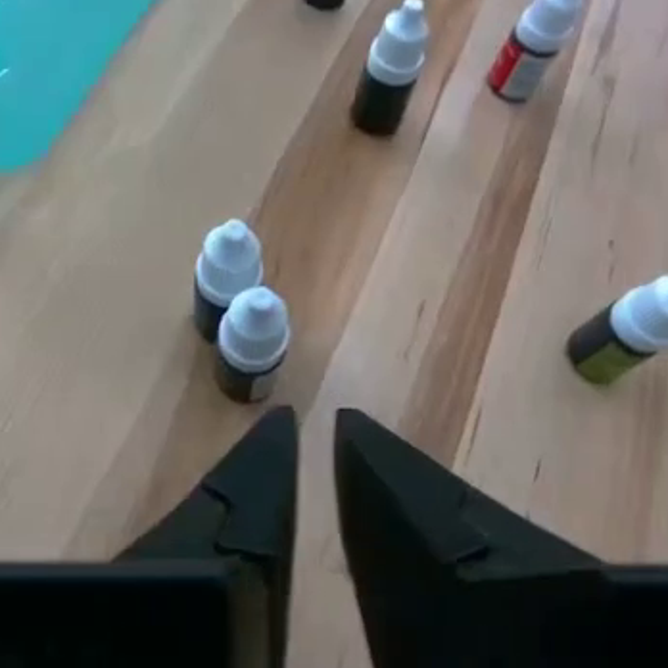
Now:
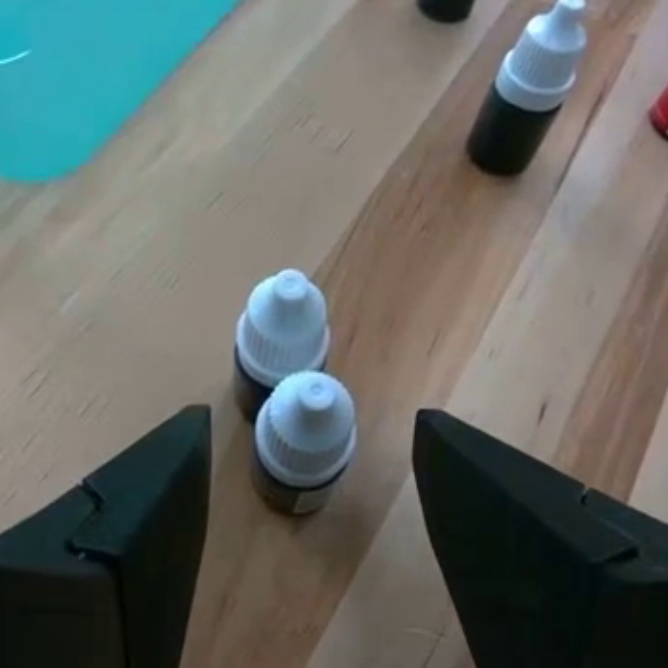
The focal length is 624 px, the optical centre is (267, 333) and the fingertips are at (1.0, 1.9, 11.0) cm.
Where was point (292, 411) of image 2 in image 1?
[246, 313]
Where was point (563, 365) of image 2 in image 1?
[434, 276]
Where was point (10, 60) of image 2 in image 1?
out of view
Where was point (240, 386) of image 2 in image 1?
[199, 313]
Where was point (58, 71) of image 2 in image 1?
[26, 81]
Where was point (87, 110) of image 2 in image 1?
[46, 108]
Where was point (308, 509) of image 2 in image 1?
[260, 395]
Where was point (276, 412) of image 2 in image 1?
[233, 317]
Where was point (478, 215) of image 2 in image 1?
[365, 168]
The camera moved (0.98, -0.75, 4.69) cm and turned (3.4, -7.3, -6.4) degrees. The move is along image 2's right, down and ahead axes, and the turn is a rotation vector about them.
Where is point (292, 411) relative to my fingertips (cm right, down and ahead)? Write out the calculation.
Match in image 1: (246, 313)
Lens distortion: small
With the camera's turn undone = (246, 313) rotated by (-3.4, 7.3, 6.4) degrees = (326, 352)
Disparity in y = 352 - 411 = -59 px
Pixels from centre = 352 - 333 = 19 px
Depth = (focal length * move down - pixels from centre * move ahead) / disparity = (624 * (-0.75) - 19 * 4.69) / (-59) = (-468 - 89.11) / (-59) = -557.11 / (-59) = 9.4 cm
Right of the camera = (x - centre x) * depth / focal length = (292 - 267) * 9.4 / 624 = 0.4 cm
Down from the camera = (y - centre y) * depth / focal length = (411 - 333) * 9.4 / 624 = 1.2 cm
Offset = (right, down, depth) - fingertips = (0.4, 1.2, 9.4) - (1.0, 1.9, 11.0) = (-0.6, -0.7, -1.6) cm
Would closing now pinch that exact spot? maybe
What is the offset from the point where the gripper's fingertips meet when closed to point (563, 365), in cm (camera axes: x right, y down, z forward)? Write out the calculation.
Match in image 1: (434, 276)
Lens distortion: small
With the camera's turn undone = (434, 276) rotated by (-3.4, 7.3, 6.4) degrees = (525, 336)
Disparity in x = 525 - 563 = -38 px
Pixels from centre = 525 - 267 = 258 px
Depth = (focal length * move right - pixels from centre * move ahead) / disparity = (624 * 0.98 - 258 * 4.69) / (-38) = (611.52 - 1210.02) / (-38) = -598.5 / (-38) = 15.8 cm
Right of the camera = (x - centre x) * depth / focal length = (563 - 267) * 15.8 / 624 = 7.5 cm
Down from the camera = (y - centre y) * depth / focal length = (365 - 333) * 15.8 / 624 = 0.8 cm
Offset = (right, down, depth) - fingertips = (7.5, 0.8, 15.8) - (1.0, 1.9, 11.0) = (6.5, -1.1, 4.8) cm
Would closing now pinch that exact spot? no
